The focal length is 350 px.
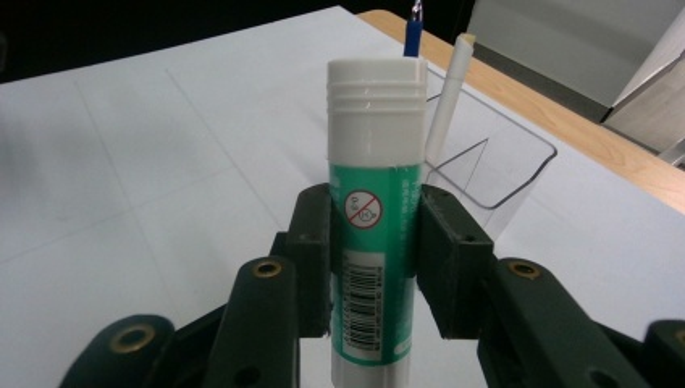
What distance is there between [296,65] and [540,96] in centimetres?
32.6

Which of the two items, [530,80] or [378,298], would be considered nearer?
[378,298]

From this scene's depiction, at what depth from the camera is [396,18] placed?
602mm

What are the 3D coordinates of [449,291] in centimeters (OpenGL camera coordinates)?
(2.3, -2.1, -7.6)

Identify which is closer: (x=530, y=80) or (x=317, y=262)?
(x=317, y=262)

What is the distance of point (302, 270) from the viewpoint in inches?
2.95

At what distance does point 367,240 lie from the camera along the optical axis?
89 mm

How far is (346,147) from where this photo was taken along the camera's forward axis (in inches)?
3.38

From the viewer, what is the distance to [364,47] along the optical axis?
0.486 metres

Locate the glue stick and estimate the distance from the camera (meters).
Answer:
(375, 201), 0.087 meters

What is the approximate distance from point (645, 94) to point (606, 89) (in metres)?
0.414

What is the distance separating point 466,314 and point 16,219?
1.130 ft

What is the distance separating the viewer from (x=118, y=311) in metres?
0.232

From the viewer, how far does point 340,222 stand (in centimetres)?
9.1

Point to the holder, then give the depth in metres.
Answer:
[501,170], 0.244 metres

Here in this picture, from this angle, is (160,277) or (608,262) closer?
(160,277)

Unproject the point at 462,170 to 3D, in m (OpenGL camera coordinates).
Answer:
(0.086, 0.016, -0.251)

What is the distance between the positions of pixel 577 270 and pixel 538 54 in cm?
163.3

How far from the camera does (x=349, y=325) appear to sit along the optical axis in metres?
0.095
